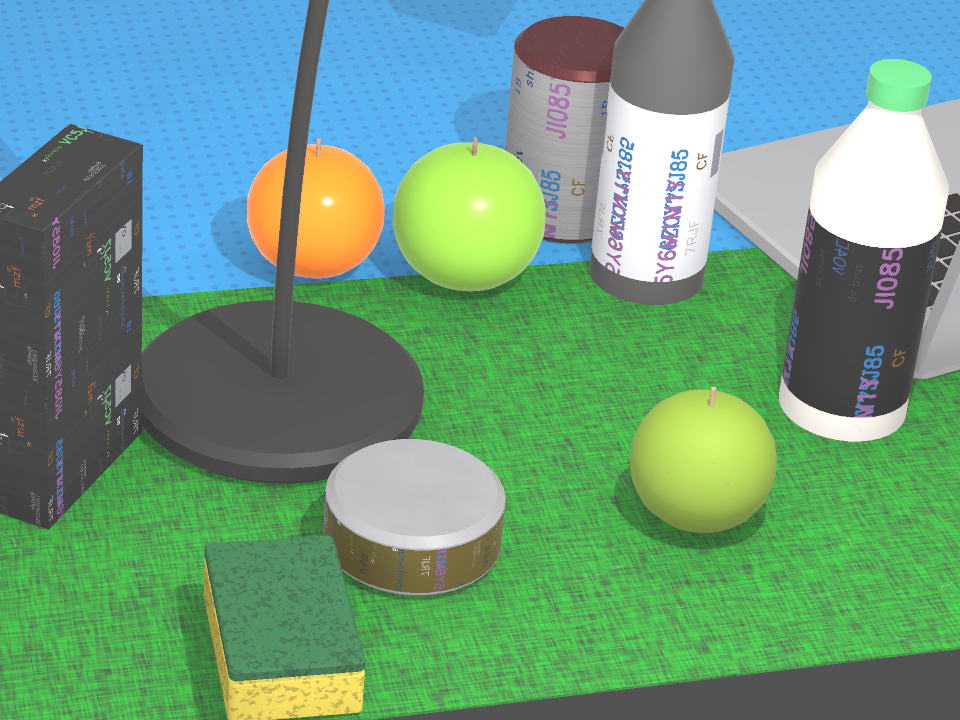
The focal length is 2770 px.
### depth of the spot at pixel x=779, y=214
1.59 meters

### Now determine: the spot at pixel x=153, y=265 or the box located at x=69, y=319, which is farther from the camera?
the spot at pixel x=153, y=265

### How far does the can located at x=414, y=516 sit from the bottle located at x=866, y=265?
0.26 meters

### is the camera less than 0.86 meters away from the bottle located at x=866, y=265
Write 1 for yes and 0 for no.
0

